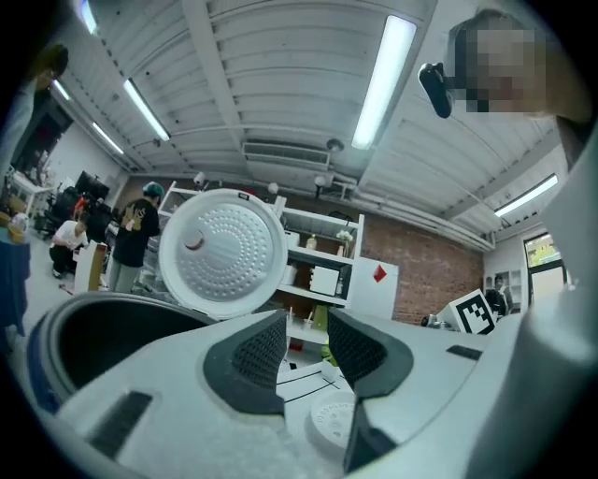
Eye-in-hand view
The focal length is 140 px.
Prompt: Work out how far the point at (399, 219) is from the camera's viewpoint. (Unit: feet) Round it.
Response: 7 feet

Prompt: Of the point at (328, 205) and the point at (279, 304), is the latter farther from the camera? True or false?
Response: false

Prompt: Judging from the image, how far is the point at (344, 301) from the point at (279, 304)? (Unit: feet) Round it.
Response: 2 feet

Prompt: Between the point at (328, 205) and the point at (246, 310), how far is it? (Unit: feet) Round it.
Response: 7 feet

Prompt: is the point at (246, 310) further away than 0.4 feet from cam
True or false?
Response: true

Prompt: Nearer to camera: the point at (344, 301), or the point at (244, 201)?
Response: the point at (244, 201)

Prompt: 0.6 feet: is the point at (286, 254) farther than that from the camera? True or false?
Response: true

